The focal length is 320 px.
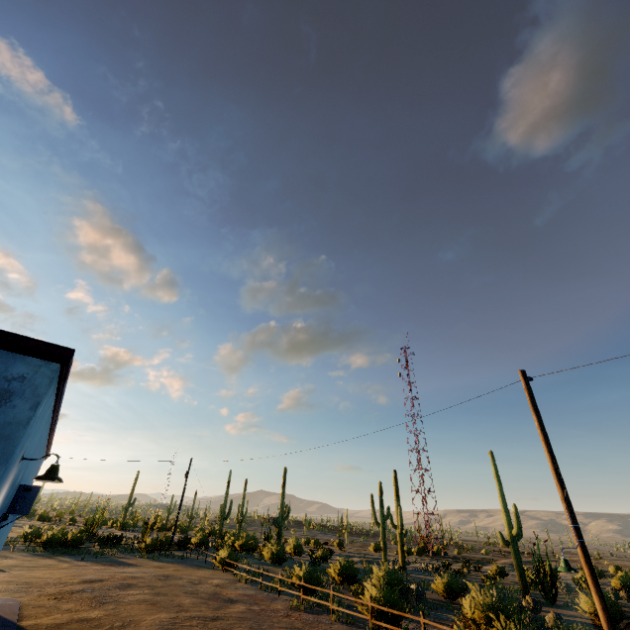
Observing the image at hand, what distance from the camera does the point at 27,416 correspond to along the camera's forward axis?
14.8ft

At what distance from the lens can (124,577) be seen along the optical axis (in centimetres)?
1832

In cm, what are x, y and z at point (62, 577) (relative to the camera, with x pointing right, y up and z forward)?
(-1344, -1405, 1701)

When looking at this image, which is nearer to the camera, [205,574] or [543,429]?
[543,429]

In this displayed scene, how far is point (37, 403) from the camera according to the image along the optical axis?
4637mm

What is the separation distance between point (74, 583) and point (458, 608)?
21398 millimetres

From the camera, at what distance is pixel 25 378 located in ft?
15.3

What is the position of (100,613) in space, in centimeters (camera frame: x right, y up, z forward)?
(-753, -1051, 1121)

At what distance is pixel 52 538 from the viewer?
28.2 meters

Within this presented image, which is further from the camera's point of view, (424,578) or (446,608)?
(424,578)

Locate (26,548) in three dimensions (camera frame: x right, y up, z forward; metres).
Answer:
(-23.98, -19.42, 26.51)

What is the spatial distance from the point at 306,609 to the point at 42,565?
19.2 meters

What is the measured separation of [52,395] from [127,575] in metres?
20.4

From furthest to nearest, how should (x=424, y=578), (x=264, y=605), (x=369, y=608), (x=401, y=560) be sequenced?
(x=401, y=560) > (x=424, y=578) > (x=264, y=605) > (x=369, y=608)

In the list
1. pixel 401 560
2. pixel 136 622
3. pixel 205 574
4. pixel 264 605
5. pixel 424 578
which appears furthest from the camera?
pixel 401 560

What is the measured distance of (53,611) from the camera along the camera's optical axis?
445 inches

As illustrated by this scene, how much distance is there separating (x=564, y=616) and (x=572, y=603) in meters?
4.81

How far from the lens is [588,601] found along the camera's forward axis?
17.5 m

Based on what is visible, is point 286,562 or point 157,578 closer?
point 157,578

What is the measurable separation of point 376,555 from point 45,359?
77938 millimetres

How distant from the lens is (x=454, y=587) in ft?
69.8

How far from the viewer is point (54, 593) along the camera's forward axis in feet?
44.8

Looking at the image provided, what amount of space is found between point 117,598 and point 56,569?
11.2 metres
